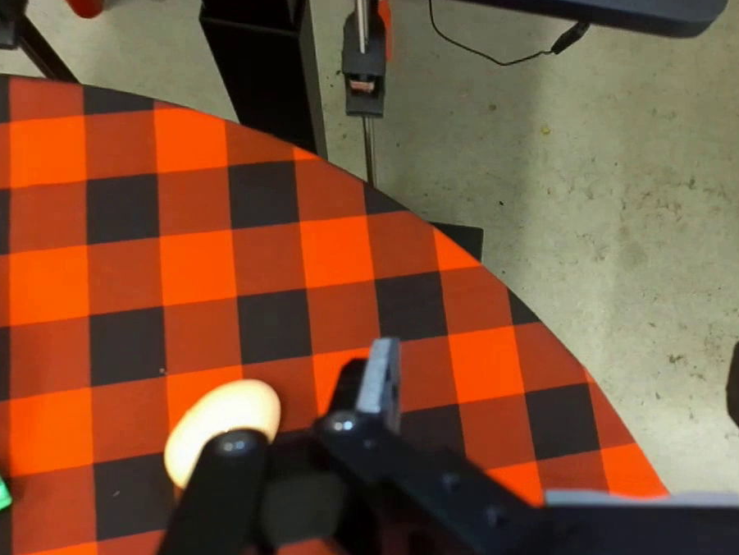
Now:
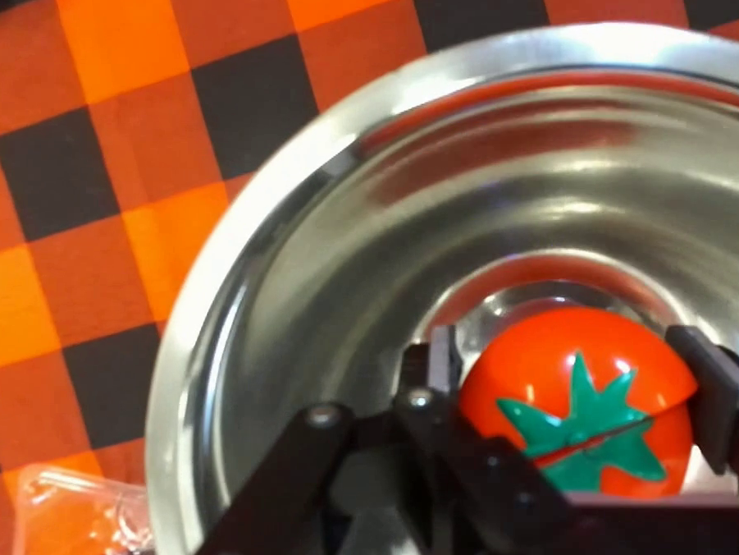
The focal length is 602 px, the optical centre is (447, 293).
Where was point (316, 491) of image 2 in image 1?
on the gripper
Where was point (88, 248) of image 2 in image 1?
out of view
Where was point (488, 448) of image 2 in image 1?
on the gripper
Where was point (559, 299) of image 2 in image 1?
out of view
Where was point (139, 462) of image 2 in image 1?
out of view
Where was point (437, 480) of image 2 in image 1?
on the gripper
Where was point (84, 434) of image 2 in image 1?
out of view
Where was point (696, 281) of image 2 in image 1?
out of view
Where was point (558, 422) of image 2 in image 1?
out of view
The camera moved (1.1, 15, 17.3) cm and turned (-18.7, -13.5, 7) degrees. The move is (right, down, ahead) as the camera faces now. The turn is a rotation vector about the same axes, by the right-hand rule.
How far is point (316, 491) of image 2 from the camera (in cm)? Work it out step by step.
In image 1: it moves with the camera, so can't triangulate
Depth by eye ≈ 9.6 cm
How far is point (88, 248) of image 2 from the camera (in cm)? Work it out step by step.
In image 1: out of view, so can't triangulate
Depth by eye ≈ 22.1 cm
